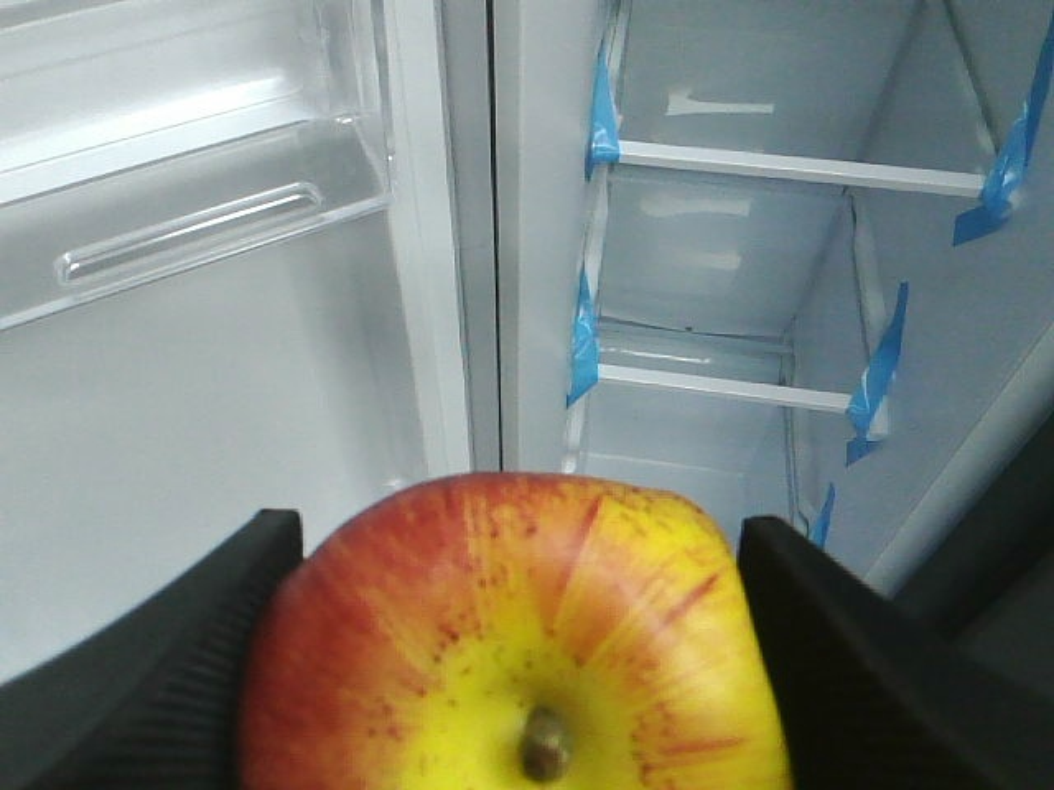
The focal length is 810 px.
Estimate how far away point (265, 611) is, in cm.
9.9
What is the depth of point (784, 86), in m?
0.918
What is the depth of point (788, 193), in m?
1.007
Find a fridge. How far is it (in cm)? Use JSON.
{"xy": [305, 229], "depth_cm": 26.9}
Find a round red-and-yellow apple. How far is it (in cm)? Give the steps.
Location: (496, 632)
Endpoints: (257, 631), (751, 631)
Span in the image = 751 − 257 = 494 px
Physical span ≈ 5.8 cm
Distance from the camera = focal length × physical span ÷ span in the image = 810 × 5.8 ÷ 494 = 9.5 cm
